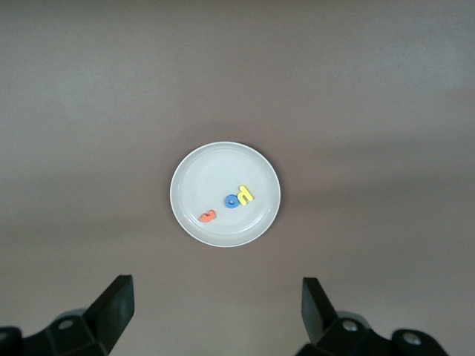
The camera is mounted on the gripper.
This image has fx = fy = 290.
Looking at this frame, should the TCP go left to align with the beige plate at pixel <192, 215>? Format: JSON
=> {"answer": true}
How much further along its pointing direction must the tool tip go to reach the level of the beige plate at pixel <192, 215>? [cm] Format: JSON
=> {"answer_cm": 37.7}
